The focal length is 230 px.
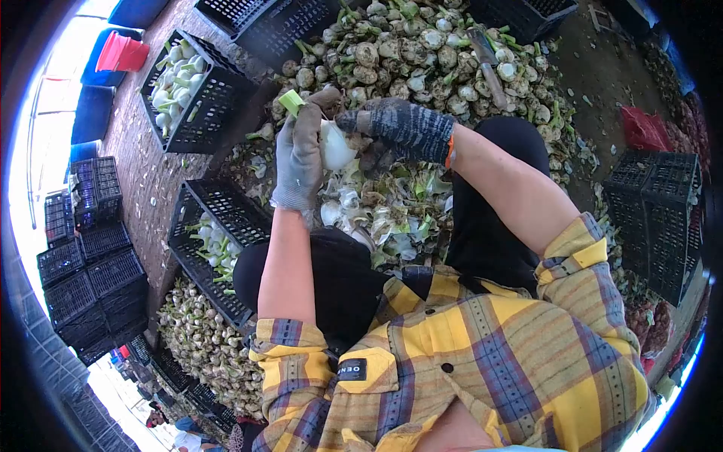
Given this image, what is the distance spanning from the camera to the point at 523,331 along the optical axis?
15.6cm

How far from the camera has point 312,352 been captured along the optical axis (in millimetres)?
247

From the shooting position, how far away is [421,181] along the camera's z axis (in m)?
0.626

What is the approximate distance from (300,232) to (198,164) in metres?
0.759

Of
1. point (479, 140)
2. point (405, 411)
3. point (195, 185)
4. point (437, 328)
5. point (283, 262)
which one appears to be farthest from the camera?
point (195, 185)

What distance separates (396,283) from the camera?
0.407 metres

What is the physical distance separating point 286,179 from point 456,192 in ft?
0.824

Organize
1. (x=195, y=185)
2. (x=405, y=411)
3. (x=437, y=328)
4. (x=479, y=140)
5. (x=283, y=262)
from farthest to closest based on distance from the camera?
(x=195, y=185) > (x=283, y=262) > (x=437, y=328) > (x=479, y=140) > (x=405, y=411)

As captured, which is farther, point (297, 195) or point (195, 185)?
point (195, 185)

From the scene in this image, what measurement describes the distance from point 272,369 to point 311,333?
0.233 ft

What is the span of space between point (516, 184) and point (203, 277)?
0.913 meters

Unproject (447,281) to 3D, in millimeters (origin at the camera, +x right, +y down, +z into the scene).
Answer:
(135, 93, 348)

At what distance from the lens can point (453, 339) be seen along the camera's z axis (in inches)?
8.57

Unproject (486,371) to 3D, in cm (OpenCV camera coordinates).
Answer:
(11.6, 13.9, 16.3)

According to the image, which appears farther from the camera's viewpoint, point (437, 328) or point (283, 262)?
point (283, 262)

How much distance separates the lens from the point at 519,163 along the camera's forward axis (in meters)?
0.204

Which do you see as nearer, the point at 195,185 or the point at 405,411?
the point at 405,411

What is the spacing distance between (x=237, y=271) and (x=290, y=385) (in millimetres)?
202

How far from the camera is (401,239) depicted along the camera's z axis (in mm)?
631

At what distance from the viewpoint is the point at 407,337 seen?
0.829ft

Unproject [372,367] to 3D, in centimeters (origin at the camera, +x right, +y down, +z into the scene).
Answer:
(0.9, 15.1, 21.0)

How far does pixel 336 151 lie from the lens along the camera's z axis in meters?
0.247

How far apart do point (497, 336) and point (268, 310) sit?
10.63 inches
